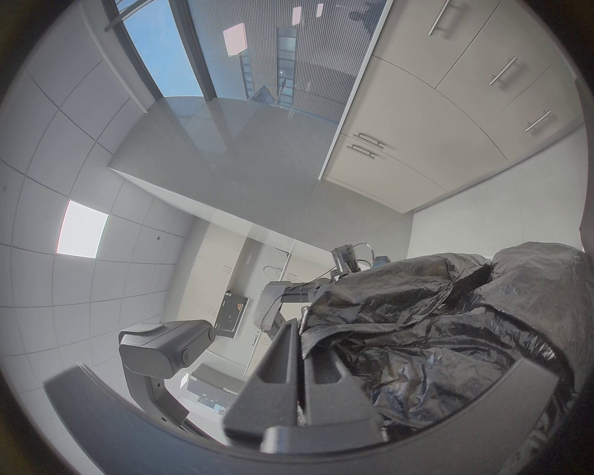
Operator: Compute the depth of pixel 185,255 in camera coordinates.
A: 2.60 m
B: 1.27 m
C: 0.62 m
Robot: A: 2.60 m
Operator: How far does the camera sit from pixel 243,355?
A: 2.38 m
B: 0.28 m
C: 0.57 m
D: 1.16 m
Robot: A: 2.38 m
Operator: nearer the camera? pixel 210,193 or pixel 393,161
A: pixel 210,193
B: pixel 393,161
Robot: B: pixel 393,161
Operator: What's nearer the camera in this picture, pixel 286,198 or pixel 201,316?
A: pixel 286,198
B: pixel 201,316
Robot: A: pixel 286,198
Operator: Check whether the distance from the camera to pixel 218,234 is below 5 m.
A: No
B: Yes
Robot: B: Yes
